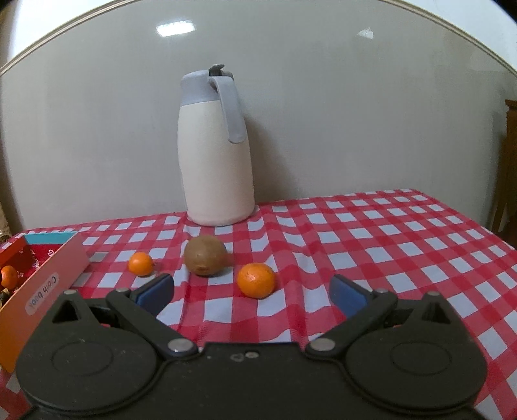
> If the photo is rotated 90 degrees clockwise, which ends up farther left: the orange located at (x=255, y=277) or the white jug?
The orange.
> Would a camera move just long enough to touch the orange located at (x=255, y=277) be too short to touch the white jug?
Yes.
> If the ratio of the length of the white jug to the length of the orange located at (x=255, y=277) were reported as greater than 1, would that be an error?
No.
> If someone claimed the orange located at (x=255, y=277) is smaller than the white jug, would they be in error?
No.
